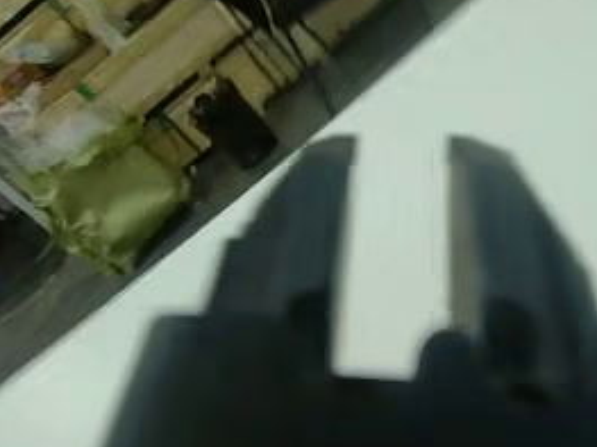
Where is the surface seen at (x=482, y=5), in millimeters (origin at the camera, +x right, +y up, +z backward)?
(152, 182, -536)

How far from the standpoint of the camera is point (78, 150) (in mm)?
2262

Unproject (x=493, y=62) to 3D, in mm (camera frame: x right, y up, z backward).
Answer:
(141, 117, -469)

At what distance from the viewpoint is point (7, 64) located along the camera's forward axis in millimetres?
2363

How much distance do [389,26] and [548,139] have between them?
77.91 inches

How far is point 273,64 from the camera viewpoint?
223.5cm

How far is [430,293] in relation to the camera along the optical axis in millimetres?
369

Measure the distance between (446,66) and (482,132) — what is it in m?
0.113

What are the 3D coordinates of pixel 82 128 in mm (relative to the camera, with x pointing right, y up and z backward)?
(-681, 307, -2263)

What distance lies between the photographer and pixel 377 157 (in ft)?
1.664

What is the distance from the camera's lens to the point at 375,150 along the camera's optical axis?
51.6 cm

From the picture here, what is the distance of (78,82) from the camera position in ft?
7.296

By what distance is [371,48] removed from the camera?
223.3 cm

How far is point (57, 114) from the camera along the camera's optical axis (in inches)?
88.53

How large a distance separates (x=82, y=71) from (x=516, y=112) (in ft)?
6.601
